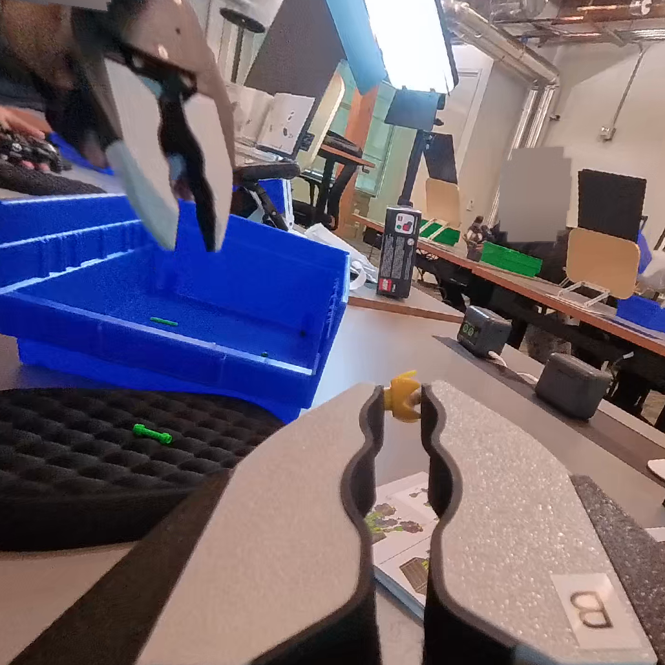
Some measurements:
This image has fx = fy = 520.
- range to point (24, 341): 377mm.
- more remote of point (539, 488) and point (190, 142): Point (190, 142).
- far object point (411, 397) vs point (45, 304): Point (45, 304).
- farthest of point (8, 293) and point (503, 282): Point (503, 282).
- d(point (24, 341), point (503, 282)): 2134mm.
